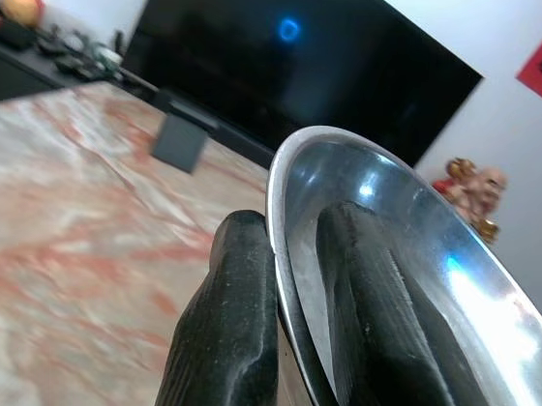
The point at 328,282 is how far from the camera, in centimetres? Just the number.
8.5

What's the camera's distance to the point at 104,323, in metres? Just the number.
0.250

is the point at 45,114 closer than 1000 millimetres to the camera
Yep

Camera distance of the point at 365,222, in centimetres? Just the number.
8.5

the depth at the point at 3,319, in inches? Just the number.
8.5

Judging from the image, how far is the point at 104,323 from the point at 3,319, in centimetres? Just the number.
5.5

